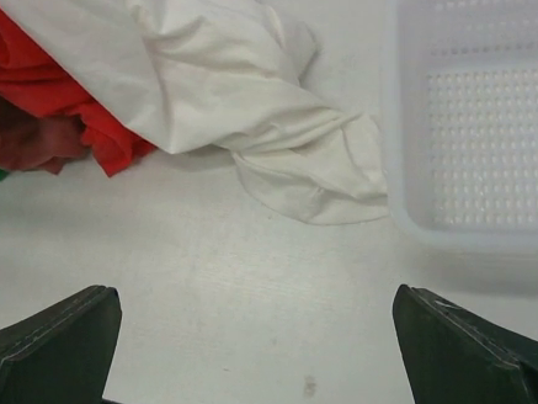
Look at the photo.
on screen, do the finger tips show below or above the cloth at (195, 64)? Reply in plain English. The finger tips appear below the cloth at (195, 64) in the image.
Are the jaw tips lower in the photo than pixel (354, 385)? No.
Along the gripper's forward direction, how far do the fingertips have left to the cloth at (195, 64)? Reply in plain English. The approach-axis offset between the TCP and the cloth at (195, 64) is 384 millimeters.
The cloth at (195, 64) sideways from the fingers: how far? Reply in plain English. The sideways correction needed to align the end effector with the cloth at (195, 64) is 64 millimeters to the left.
